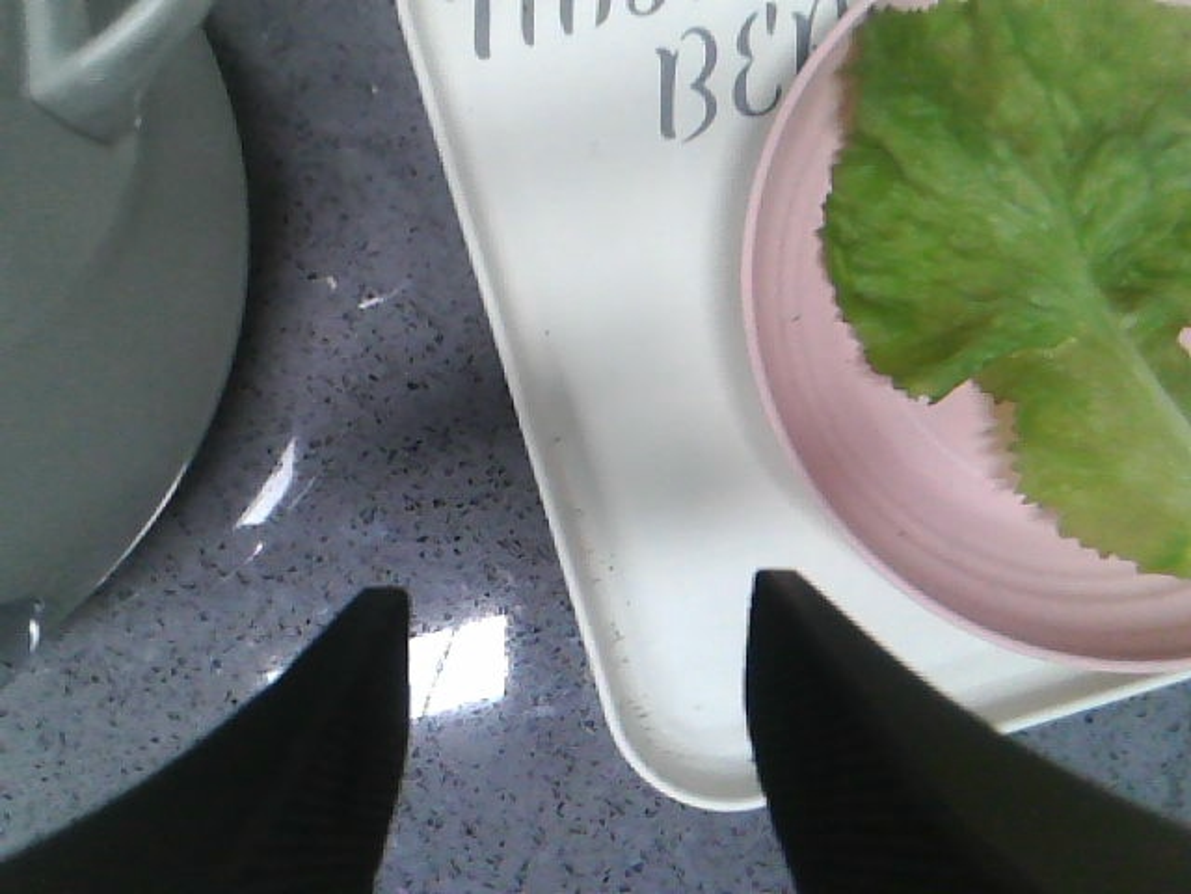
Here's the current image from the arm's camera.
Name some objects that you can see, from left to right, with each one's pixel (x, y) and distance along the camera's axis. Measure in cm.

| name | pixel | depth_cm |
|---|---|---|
| gray pot | [123, 239] | 17.1 |
| white tray | [600, 157] | 26.0 |
| pink plate | [922, 492] | 24.9 |
| green lettuce leaf | [1009, 202] | 23.1 |

